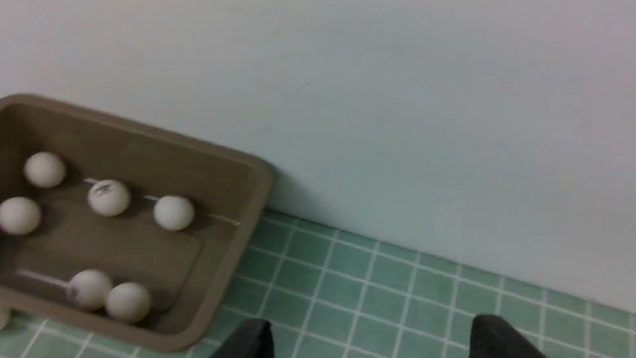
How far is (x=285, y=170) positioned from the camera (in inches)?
25.40

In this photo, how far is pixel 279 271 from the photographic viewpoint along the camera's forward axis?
65.3 centimetres

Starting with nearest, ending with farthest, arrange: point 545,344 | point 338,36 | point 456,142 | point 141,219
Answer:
point 338,36 → point 456,142 → point 545,344 → point 141,219

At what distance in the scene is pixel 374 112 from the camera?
0.536 m

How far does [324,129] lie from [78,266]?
0.301m

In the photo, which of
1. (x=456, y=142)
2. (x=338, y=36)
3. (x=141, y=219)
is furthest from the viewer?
(x=141, y=219)

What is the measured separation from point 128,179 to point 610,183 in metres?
0.516

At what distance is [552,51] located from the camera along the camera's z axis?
0.432 m

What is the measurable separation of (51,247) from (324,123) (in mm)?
330

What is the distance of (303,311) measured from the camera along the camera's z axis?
0.623 metres

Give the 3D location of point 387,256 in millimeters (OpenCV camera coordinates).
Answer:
(80, 89, 672)

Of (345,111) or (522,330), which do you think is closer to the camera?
(345,111)

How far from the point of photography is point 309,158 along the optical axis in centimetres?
61.5

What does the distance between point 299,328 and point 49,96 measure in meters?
0.368

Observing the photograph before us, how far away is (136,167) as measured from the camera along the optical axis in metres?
0.684

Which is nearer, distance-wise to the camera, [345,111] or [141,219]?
[345,111]

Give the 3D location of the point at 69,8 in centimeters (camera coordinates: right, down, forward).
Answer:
(-22.0, -15.1, 55.2)

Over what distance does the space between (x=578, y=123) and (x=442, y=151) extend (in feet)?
0.402

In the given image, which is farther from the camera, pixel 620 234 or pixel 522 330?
pixel 522 330

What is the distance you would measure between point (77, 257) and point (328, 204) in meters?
0.274

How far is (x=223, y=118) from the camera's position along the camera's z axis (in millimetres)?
610

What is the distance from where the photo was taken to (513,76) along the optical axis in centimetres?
45.9

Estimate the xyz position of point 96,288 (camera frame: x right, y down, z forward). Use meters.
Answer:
(-0.215, 0.107, 0.586)
